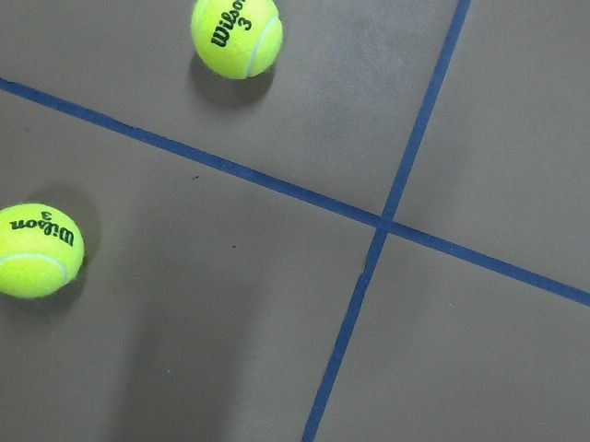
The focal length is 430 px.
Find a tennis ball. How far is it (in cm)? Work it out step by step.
Position in the image: (236, 32)
Endpoints: (193, 39), (281, 39)
Apparent size = 281 - 193 = 88 px
Actual size ≈ 6.4 cm
Depth = focal length × actual size / apparent size = 430 × 6.4 / 88 = 31.3 cm
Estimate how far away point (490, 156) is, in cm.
35.6
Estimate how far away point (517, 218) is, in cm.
35.4
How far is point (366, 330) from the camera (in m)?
0.347
